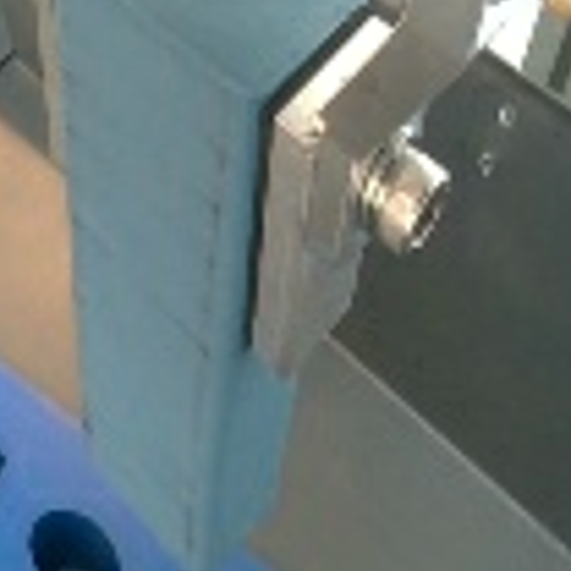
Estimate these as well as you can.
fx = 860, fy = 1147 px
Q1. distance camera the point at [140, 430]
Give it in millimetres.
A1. Approximately 164 millimetres.

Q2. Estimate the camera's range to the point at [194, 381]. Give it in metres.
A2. Depth: 0.144 metres.

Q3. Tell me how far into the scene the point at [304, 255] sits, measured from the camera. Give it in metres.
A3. I'd estimate 0.119 metres.

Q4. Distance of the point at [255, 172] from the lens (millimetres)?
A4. The point at [255, 172] sits about 117 millimetres away.

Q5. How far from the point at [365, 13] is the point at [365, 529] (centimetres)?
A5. Approximately 36.3 centimetres.

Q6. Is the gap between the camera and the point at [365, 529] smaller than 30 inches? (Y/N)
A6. Y

